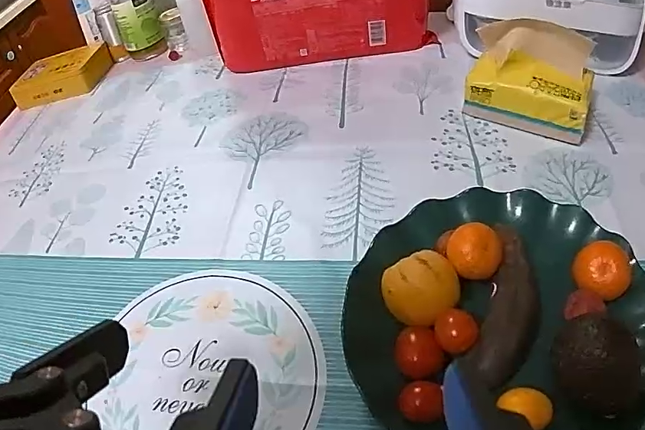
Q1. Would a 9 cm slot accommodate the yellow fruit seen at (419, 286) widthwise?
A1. Yes

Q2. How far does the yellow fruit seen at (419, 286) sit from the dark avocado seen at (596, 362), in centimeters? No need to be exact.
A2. 12 cm

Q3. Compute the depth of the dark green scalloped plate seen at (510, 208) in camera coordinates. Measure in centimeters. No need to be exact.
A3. 37 cm

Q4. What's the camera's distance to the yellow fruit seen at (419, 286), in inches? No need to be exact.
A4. 12 in

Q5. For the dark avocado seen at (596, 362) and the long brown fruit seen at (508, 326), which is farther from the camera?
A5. The long brown fruit

